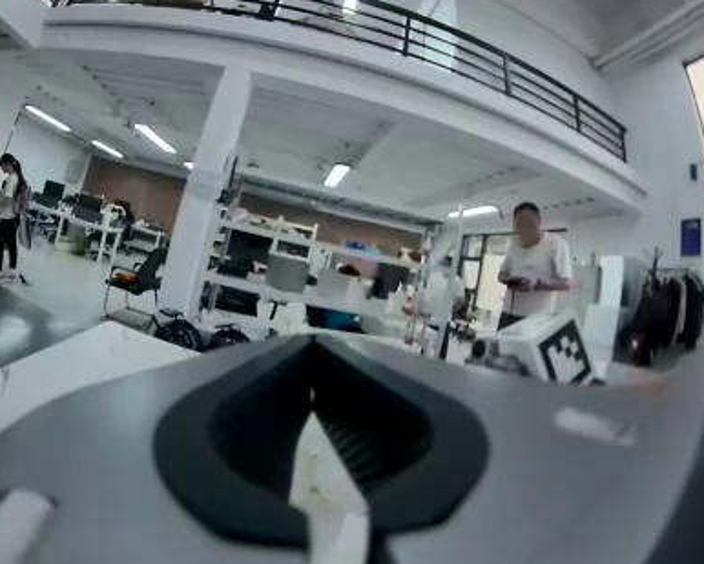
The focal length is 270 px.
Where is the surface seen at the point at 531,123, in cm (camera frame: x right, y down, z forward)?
(192.9, -149.4, 233.6)

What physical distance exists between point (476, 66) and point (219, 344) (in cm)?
375.6

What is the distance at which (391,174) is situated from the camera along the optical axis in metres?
4.808

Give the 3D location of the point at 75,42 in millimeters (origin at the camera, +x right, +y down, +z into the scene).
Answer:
(-2599, -2103, 1137)

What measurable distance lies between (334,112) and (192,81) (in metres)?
1.717

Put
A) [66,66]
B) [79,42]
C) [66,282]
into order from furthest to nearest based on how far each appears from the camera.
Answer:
[66,282] > [66,66] > [79,42]

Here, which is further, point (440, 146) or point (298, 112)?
point (440, 146)

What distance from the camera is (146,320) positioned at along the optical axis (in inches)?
117.70

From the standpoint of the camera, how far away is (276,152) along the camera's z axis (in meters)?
4.263

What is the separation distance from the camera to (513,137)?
2.386m

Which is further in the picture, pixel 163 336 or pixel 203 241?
pixel 203 241

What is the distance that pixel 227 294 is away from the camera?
8.762ft

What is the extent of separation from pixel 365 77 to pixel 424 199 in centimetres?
425.0

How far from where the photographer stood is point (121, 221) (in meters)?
4.617

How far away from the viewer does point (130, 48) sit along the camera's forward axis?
1.315 m

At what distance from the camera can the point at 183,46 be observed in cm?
144.0

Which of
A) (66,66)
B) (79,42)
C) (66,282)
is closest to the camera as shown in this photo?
(79,42)

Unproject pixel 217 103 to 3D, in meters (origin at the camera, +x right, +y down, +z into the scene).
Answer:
(-0.991, -1.310, 1.600)

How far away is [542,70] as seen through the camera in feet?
9.689

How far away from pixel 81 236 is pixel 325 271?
19.421ft

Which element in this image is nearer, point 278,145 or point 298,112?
point 298,112

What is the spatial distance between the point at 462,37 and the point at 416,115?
5.000ft

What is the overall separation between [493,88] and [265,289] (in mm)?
3237
